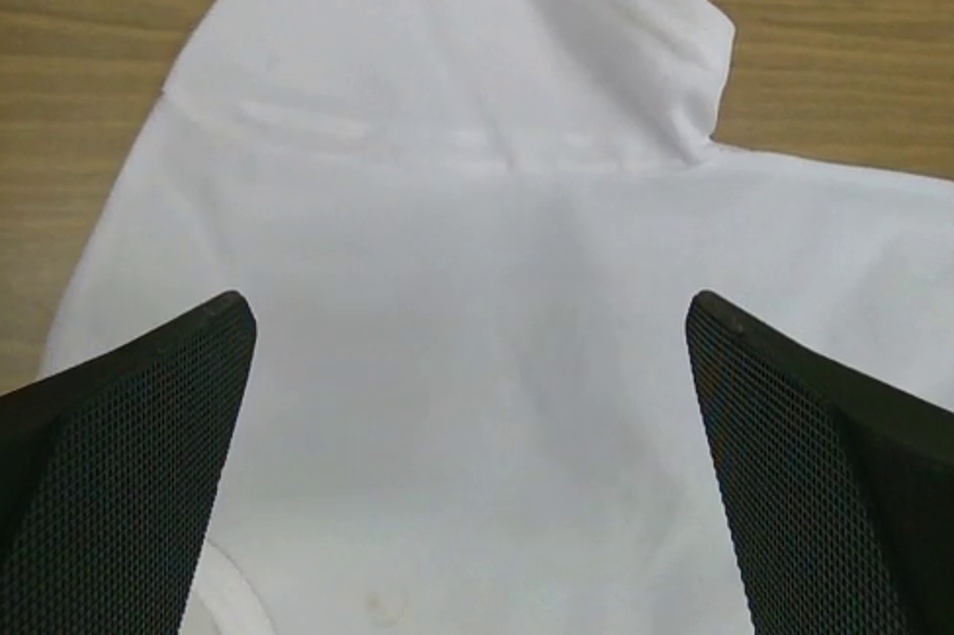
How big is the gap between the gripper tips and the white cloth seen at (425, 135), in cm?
Approximately 12.5 centimetres.
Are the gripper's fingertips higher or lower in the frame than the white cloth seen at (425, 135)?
Lower.
